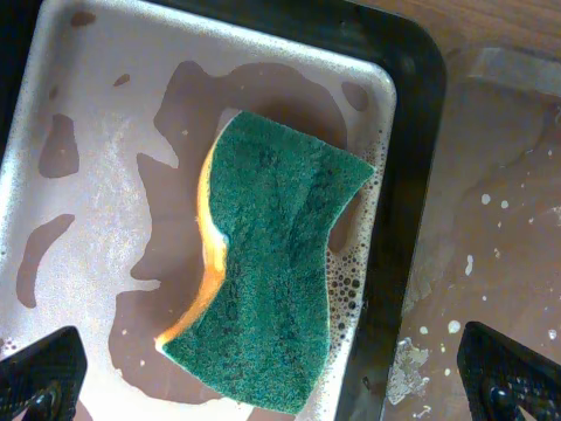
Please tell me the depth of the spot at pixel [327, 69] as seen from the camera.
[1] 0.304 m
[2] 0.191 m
[2]
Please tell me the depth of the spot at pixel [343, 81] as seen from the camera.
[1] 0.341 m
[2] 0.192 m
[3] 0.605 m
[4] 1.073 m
[2]
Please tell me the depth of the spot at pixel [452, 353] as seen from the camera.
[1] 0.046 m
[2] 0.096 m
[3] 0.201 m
[3]
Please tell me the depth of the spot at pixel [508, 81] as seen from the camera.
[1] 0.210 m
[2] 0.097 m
[1]
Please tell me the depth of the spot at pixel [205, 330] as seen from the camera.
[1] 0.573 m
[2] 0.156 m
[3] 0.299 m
[2]
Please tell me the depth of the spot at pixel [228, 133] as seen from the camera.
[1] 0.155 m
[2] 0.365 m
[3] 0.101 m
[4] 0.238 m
[1]
